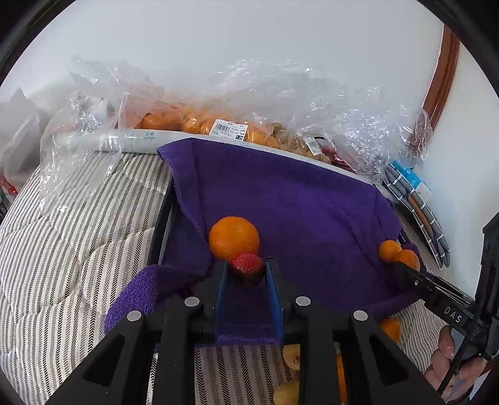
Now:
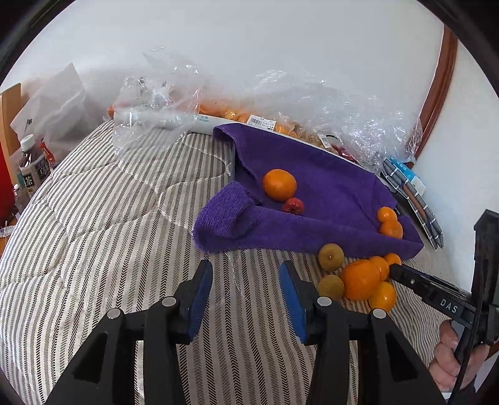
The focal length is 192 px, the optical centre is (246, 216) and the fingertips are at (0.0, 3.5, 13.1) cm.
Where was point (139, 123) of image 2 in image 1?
[73, 154]
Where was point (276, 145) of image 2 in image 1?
[243, 163]
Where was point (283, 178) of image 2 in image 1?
[235, 233]
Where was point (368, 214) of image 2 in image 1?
[366, 250]
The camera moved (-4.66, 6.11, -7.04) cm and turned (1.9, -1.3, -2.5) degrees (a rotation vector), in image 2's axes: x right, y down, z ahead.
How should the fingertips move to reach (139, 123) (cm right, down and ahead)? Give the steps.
Same point in image 1: (73, 154)
Lens distortion: too large to triangulate
Estimated depth: about 20.1 cm
Right of the camera: about -13.9 cm
Down from the camera: about -12.1 cm
Offset = (right, down, depth) - fingertips = (-13.9, -12.1, 20.1) - (0.0, 3.5, 13.1) = (-13.9, -15.6, 7.0) cm
Between the fingers? no
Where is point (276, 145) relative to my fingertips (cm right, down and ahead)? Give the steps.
Same point in image 1: (243, 163)
Lens distortion: too large to triangulate
Estimated depth: about 30.5 cm
Right of the camera: about 5.1 cm
Down from the camera: about -11.9 cm
Offset = (right, down, depth) - fingertips = (5.1, -11.9, 30.5) - (0.0, 3.5, 13.1) = (5.1, -15.4, 17.4) cm
Between the fingers? no
